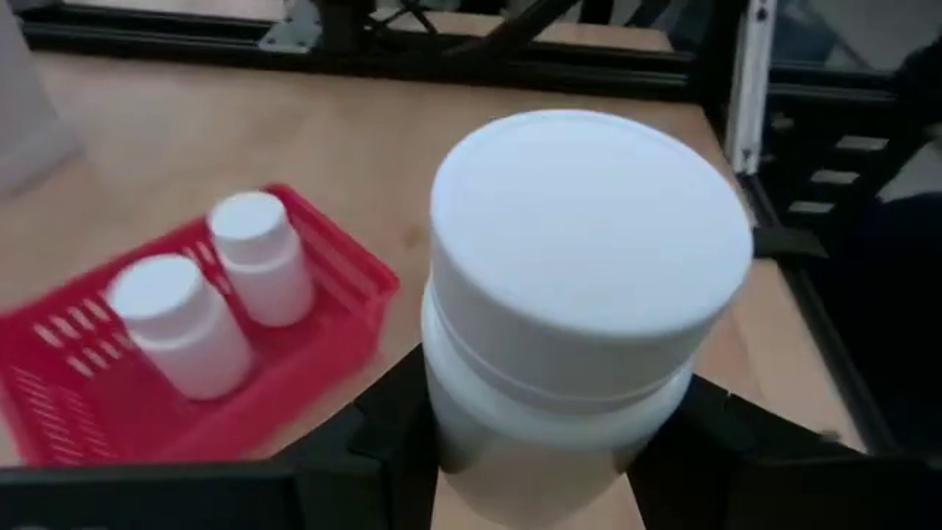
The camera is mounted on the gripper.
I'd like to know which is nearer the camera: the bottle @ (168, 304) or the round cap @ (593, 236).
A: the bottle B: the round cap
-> B
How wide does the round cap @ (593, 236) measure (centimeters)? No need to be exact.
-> 3 centimeters
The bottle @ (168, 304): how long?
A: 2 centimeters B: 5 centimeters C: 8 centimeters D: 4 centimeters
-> C
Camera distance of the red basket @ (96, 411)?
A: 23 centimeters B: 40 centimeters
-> A
